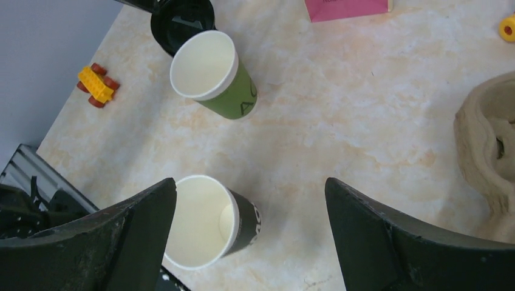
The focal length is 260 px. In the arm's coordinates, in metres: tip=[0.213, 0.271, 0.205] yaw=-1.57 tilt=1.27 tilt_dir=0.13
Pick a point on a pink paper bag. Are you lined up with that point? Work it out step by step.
Pink paper bag: pixel (330, 11)
Spot straight below the gripper: (313, 218)
Offset right in the picture: about 0.051 m
Offset up in the picture: about 0.282 m
Picture right, in the arm's axes = (cos(yaw), sin(yaw)) = (cos(-1.57), sin(-1.57)) = (0.001, -1.000)
Picture up, in the arm's axes = (-sin(yaw), cos(yaw)) = (1.000, 0.001)
Move = offset right * picture right + offset up * picture up = 0.051 * (0.001, -1.000) + 0.282 * (1.000, 0.001) = (0.282, -0.051) m
Goal = tip + move = (0.213, 0.271) + (0.282, -0.051) = (0.495, 0.220) m
Length of the move = sqrt(0.282^2 + (-0.051)^2) = 0.287 m
Lined up (within 0.02 m)? 0.287 >= 0.02, so no
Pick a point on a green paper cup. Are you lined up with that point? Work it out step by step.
Green paper cup: pixel (209, 78)
Spot straight below the gripper: (313, 218)
Offset right in the picture: about -0.103 m
Offset up in the picture: about 0.168 m
Picture right, in the arm's axes = (cos(yaw), sin(yaw)) = (cos(-1.57), sin(-1.57)) = (0.001, -1.000)
Picture up, in the arm's axes = (-sin(yaw), cos(yaw)) = (1.000, 0.001)
Move = offset right * picture right + offset up * picture up = -0.103 * (0.001, -1.000) + 0.168 * (1.000, 0.001) = (0.168, 0.103) m
Goal = tip + move = (0.213, 0.271) + (0.168, 0.103) = (0.381, 0.374) m
Length of the move = sqrt(0.168^2 + 0.103^2) = 0.197 m
Lined up (within 0.02 m)? 0.197 >= 0.02, so no
